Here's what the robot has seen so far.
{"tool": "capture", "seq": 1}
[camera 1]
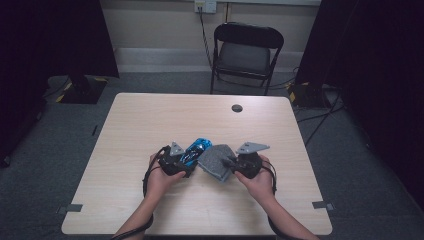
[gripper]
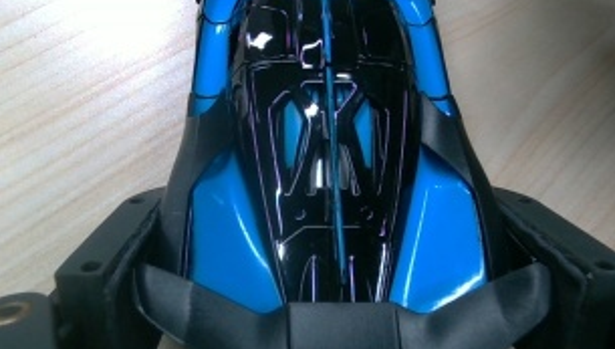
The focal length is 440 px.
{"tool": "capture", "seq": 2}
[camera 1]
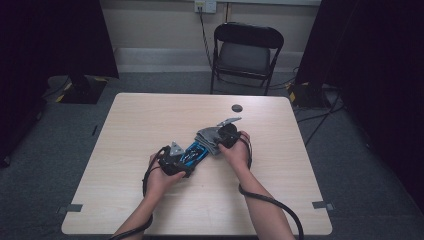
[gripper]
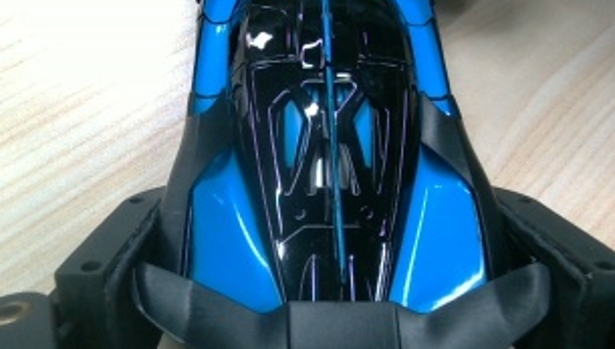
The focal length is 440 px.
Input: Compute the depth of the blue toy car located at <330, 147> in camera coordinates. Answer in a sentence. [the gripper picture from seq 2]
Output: The camera depth at the blue toy car located at <330, 147> is 77 millimeters.
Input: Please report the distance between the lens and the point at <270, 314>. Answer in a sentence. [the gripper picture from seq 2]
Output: Seen from the camera, the point at <270, 314> lies at a depth of 61 millimeters.
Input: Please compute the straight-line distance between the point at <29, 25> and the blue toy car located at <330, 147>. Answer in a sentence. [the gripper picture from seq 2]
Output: The 3D distance between the point at <29, 25> and the blue toy car located at <330, 147> comes to 131 millimeters.
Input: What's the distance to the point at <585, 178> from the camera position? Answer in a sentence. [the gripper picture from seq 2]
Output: In camera coordinates, the point at <585, 178> has a depth of 124 millimeters.
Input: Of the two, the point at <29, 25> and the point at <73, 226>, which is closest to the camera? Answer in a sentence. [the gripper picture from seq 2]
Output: Between the point at <29, 25> and the point at <73, 226>, the one that comes first in depth is the point at <73, 226>.
